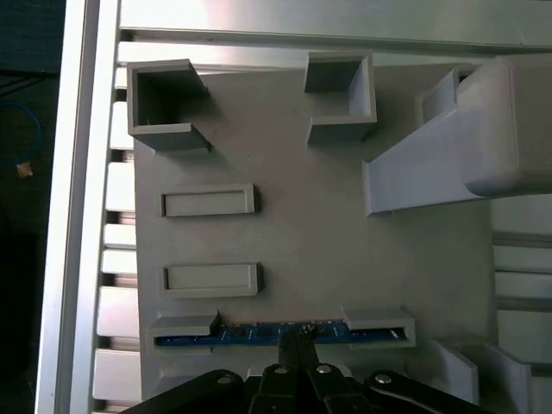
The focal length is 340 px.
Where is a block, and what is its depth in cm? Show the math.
Pixel: (196, 280)
Endpoints: (161, 282), (257, 279)
Span in the image = sqrt((257 - 161)^2 + (282 - 279)^2) = 96 px
Physical span ≈ 5.5 cm
Depth = focal length * physical span / span in the image = 340 * 5.5 / 96 = 19.5 cm
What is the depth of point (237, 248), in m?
0.207
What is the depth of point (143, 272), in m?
0.208
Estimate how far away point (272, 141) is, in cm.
20.9
